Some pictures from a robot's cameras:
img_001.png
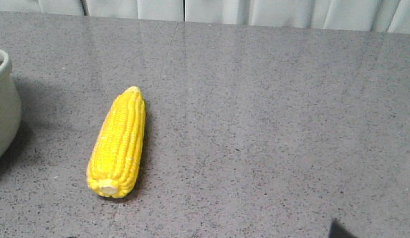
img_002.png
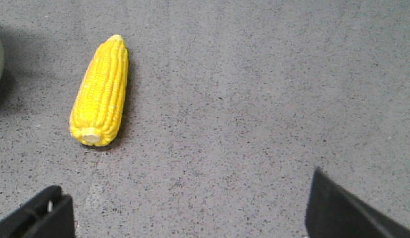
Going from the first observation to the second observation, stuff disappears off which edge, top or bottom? top
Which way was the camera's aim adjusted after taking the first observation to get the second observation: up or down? down
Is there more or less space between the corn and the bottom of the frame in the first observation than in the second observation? less
